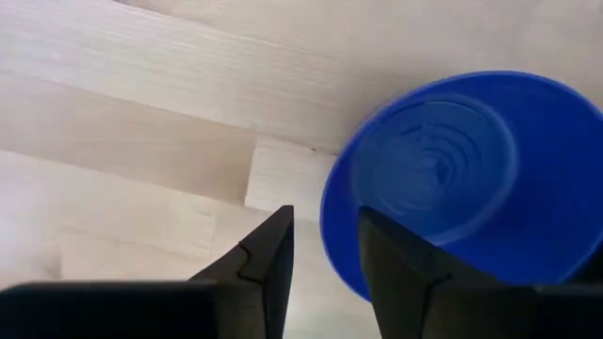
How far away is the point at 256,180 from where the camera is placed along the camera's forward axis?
17.2 cm

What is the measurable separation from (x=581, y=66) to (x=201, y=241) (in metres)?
0.219

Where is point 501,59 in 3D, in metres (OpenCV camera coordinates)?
(0.093, -0.050, 0.140)

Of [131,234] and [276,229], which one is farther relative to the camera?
[131,234]

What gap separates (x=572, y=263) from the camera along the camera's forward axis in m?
0.132

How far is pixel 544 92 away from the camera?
0.404 feet

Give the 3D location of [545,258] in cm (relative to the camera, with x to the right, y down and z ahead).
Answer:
(11.4, 4.2, 14.0)

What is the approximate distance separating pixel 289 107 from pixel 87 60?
10.2 cm

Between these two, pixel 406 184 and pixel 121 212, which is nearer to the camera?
pixel 406 184

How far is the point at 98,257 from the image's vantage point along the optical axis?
0.201 m

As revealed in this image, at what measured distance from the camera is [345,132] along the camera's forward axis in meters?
0.159

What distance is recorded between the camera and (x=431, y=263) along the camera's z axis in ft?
0.215

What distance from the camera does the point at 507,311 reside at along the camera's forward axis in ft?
0.130

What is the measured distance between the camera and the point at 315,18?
0.450ft

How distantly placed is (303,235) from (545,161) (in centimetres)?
12.9

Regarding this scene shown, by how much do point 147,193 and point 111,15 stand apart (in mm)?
94

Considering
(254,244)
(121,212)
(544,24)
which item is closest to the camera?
(254,244)

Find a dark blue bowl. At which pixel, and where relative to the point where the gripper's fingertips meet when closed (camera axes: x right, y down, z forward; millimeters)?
[452, 179], offset (71, -13, 54)
